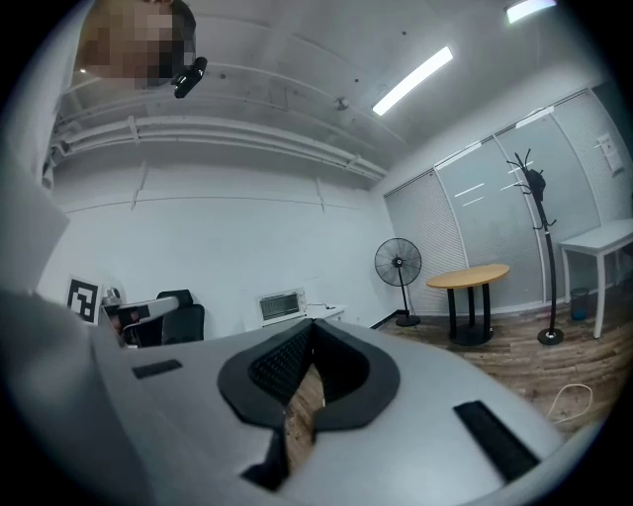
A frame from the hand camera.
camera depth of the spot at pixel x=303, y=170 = 2.3 m
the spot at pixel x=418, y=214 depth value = 2.2 m
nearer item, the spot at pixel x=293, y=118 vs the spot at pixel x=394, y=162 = The spot at pixel x=293, y=118
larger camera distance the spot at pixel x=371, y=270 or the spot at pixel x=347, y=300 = The spot at pixel x=371, y=270
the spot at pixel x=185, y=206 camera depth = 1.3 m
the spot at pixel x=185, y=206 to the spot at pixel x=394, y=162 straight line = 3.4 m
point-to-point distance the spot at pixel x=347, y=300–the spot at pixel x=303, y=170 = 2.2 m
